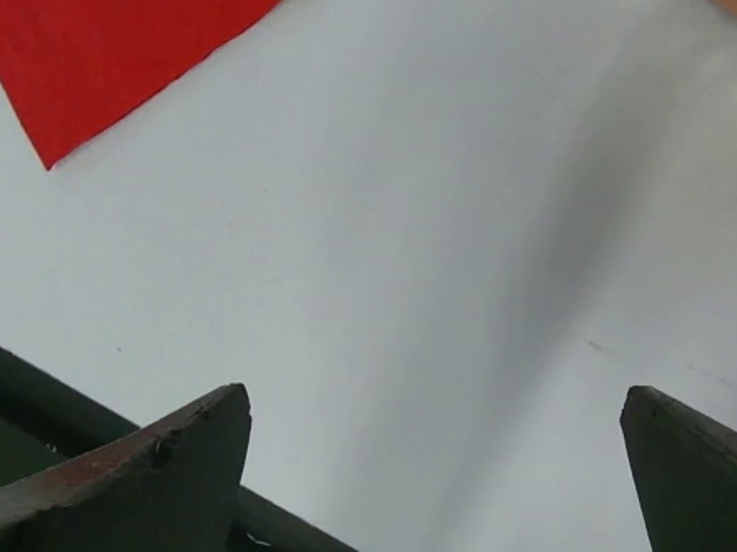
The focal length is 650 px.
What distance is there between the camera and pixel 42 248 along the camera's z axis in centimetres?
40.4

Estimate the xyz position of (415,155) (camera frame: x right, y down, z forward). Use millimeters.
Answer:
(24, -59, 327)

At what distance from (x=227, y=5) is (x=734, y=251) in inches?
10.96

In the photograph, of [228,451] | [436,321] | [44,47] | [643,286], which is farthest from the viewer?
[44,47]

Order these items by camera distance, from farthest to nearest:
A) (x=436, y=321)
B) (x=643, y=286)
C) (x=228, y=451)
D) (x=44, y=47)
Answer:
(x=44, y=47), (x=436, y=321), (x=643, y=286), (x=228, y=451)

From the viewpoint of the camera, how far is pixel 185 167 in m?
0.369

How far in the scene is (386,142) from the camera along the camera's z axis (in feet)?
1.088

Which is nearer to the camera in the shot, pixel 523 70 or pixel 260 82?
pixel 523 70

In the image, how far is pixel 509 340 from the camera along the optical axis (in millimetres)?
319

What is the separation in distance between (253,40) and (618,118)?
188mm

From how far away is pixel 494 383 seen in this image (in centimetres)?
32.3

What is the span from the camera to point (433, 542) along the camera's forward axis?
1.119ft

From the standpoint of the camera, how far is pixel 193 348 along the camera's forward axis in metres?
0.377

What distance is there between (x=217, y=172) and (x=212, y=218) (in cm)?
2.5

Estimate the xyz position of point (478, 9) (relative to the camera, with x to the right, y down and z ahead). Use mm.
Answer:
(53, -126, 312)

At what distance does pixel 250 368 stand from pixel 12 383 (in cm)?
16.6

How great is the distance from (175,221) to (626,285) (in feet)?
0.794

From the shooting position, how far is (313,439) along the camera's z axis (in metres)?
0.358

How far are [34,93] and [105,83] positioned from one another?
47 millimetres

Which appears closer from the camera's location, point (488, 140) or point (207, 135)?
point (488, 140)

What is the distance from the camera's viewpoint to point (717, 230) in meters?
0.284

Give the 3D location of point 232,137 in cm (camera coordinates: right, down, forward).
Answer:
(-7.1, -7.3, 35.9)

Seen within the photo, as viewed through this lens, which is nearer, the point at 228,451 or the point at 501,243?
the point at 228,451
